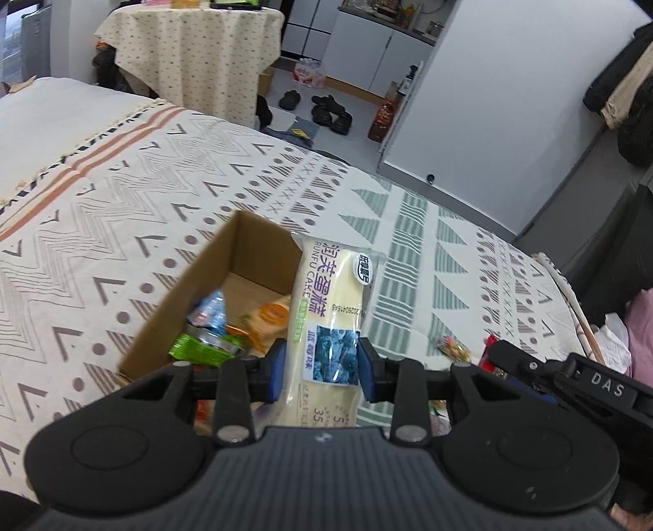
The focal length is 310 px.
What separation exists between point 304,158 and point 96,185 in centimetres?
40.6

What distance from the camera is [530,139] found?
1145 mm

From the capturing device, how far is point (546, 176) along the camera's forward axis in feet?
4.042

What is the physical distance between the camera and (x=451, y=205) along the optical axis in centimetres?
152.6

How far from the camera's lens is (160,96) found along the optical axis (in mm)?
657

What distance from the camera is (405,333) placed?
15.04 inches

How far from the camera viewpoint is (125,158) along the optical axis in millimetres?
454

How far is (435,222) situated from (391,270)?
0.191m

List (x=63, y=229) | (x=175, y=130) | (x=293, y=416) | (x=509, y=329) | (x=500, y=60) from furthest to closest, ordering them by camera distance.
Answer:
1. (x=500, y=60)
2. (x=175, y=130)
3. (x=509, y=329)
4. (x=63, y=229)
5. (x=293, y=416)

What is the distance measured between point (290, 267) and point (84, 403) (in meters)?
0.268

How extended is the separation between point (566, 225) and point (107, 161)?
1740 millimetres

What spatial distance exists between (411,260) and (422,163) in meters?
1.195

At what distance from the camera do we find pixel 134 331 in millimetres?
274

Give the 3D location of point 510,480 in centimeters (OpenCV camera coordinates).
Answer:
(3.6, 4.0, 3.9)

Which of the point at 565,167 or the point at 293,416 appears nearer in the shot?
the point at 293,416

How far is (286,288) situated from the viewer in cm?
34.8

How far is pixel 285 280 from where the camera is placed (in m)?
0.341

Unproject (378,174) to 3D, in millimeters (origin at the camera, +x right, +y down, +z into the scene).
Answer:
(305, -524, 1564)

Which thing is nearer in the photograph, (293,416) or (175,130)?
(293,416)

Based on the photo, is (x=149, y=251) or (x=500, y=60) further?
(x=500, y=60)

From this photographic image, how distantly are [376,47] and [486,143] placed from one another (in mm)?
1470

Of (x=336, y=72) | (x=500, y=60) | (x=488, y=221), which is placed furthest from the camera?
(x=336, y=72)

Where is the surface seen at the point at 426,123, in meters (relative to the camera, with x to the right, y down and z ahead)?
(0.513, -0.730, 1.312)
